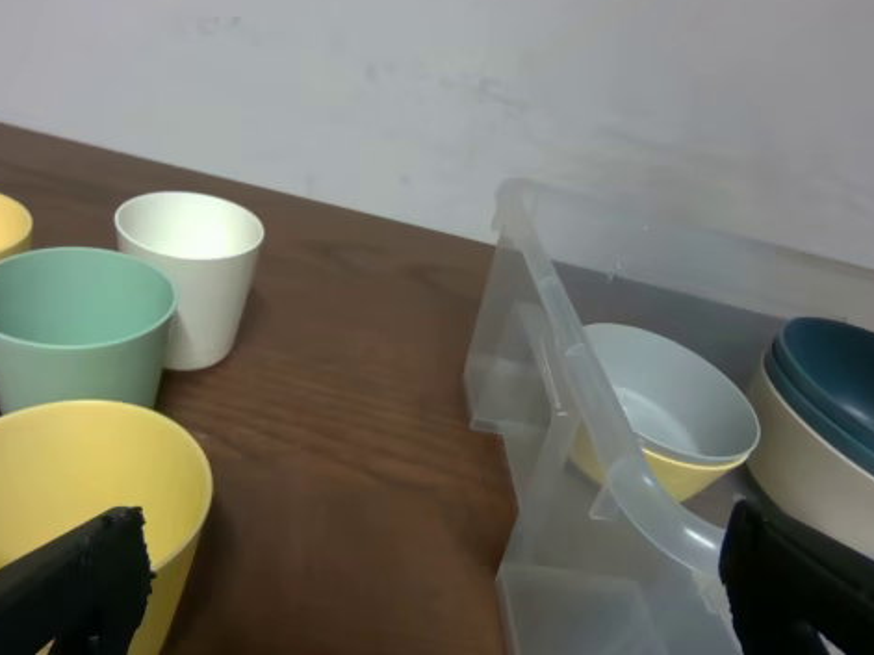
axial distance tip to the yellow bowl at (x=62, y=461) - 9.1 centimetres.
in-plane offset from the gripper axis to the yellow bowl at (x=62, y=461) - 12.2 centimetres to the left, 6.0 centimetres down.
